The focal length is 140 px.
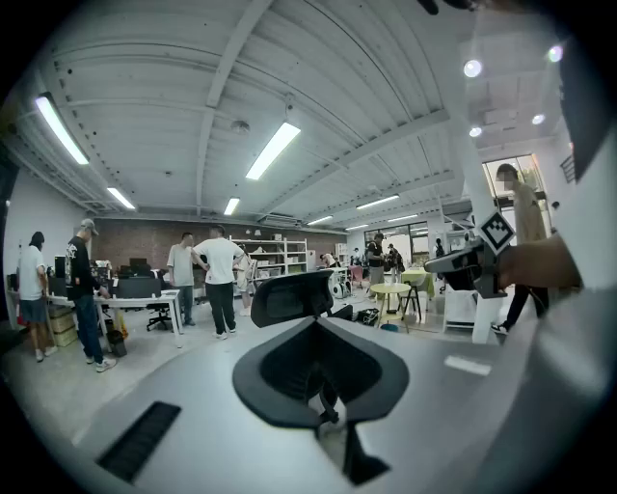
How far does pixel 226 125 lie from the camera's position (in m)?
1.422

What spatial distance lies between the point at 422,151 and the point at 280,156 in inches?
102.70

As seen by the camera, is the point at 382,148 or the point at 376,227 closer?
the point at 382,148

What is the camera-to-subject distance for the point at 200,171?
77.34 inches

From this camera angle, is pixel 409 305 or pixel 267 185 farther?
pixel 267 185

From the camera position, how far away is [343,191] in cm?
381.0

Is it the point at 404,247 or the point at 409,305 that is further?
the point at 404,247

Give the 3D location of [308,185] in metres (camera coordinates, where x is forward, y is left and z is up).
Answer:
(3.062, 0.058, 1.342)

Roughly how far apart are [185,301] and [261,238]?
3319 millimetres

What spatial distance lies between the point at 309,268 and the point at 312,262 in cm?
25.5

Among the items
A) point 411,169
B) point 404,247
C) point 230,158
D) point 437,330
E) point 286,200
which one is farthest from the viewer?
point 404,247

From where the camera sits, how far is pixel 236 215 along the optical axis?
15.752 feet

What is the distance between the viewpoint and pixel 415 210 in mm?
4615

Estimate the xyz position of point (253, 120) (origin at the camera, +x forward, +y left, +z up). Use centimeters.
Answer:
(143.1, 72.9, 160.5)

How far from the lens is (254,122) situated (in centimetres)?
146.2

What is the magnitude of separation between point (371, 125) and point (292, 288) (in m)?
2.353

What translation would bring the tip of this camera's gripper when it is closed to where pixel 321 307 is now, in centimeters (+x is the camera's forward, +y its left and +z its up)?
(44.6, -3.5, -18.9)

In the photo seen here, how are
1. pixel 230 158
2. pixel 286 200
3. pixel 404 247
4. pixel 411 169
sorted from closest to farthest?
1. pixel 230 158
2. pixel 411 169
3. pixel 286 200
4. pixel 404 247

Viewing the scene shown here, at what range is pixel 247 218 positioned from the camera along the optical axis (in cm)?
504.1

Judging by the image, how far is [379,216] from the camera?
5.258m

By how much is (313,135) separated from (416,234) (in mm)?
5558

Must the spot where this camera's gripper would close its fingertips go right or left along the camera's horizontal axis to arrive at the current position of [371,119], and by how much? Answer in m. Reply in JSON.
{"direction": "right", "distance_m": 0.804}

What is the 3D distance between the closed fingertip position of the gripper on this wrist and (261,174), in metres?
2.342

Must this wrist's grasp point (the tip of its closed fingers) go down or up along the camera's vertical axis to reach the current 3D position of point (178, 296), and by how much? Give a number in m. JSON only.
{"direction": "down", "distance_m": 0.860}

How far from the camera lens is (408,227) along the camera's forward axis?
5247mm

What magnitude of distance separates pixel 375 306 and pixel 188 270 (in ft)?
13.303

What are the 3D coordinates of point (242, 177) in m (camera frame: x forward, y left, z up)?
(2.730, 1.431, 1.465)
